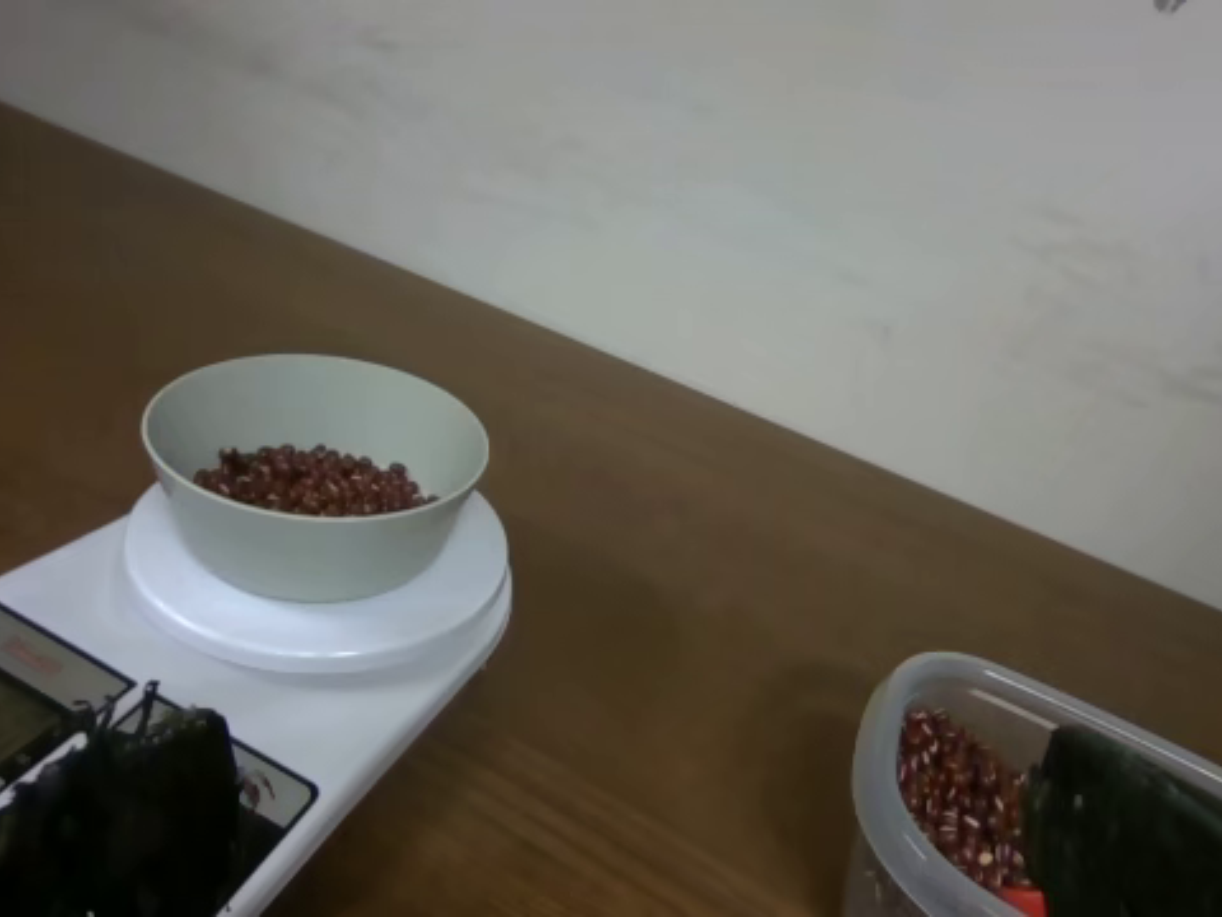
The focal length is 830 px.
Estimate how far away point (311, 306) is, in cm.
60.5
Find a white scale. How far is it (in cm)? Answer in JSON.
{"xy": [327, 678], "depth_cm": 28.5}
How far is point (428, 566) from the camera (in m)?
0.33
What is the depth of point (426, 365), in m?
0.57
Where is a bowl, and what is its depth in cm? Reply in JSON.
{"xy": [276, 398], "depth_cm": 34.7}
